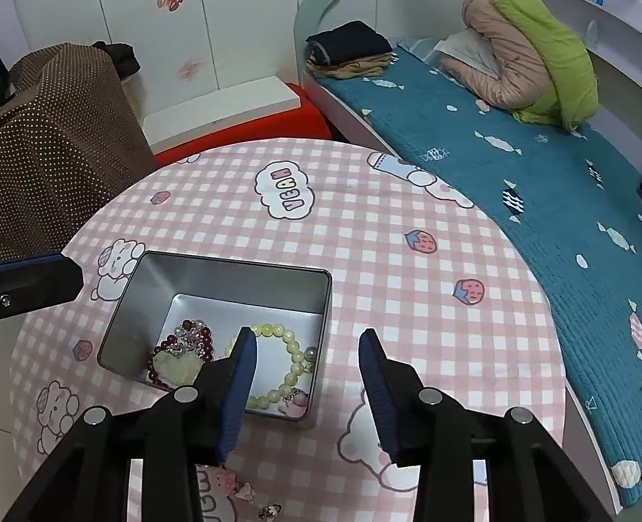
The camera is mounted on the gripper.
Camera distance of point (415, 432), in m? About 0.067 m from the camera.
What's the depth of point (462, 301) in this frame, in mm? It's roughly 254 mm from the lens.
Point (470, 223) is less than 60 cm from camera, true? yep
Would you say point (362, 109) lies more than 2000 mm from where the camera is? nope
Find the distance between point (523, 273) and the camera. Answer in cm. Maybe 26.4 cm.
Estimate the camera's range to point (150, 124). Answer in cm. The depth is 107.8 cm.
